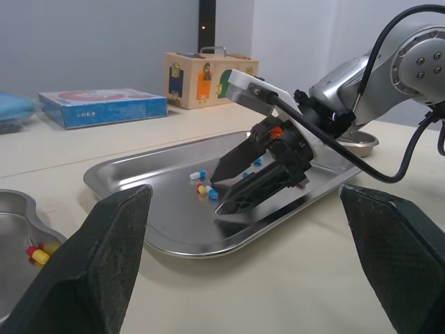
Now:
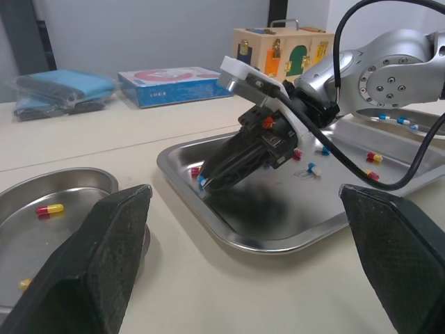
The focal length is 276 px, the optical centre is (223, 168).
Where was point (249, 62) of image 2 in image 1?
[181, 85]
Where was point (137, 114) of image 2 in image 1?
[62, 135]
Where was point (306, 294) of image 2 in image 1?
[246, 292]
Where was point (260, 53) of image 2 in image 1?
[191, 75]
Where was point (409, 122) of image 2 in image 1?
hidden
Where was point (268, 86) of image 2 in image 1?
moved
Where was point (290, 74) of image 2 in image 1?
[221, 96]
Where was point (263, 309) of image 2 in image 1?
[205, 314]
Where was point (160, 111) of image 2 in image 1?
[88, 132]
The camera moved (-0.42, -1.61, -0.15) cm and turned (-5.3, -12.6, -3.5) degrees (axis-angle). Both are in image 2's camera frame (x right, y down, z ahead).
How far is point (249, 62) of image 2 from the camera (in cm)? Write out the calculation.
In image 1: (181, 85)
Lens distortion: small
Without the rotation = (181, 85) rotated by (5.3, 12.6, 3.5) degrees = (248, 56)
Shift in y = 56 - 62 = -6 px, too small to triangulate
Depth by eye ≈ 74.8 cm
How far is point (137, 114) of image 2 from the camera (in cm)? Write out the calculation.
In image 1: (62, 135)
Lens distortion: small
Without the rotation = (62, 135) rotated by (5.3, 12.6, 3.5) degrees = (136, 106)
Shift in y = 106 - 114 = -8 px, too small to triangulate
Depth by eye ≈ 54.7 cm
